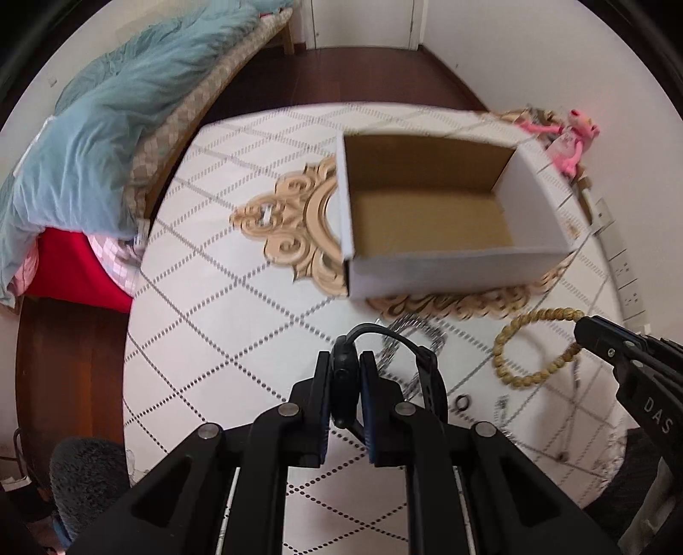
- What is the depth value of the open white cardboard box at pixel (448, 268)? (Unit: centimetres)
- 16.5 cm
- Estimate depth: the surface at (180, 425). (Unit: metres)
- 0.165 m
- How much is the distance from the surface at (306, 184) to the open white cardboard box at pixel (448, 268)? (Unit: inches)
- 6.5 in
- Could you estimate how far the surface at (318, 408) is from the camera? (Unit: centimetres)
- 8.1 cm
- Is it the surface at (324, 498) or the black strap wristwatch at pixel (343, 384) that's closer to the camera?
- The black strap wristwatch at pixel (343, 384)
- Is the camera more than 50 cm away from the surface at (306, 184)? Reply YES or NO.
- NO
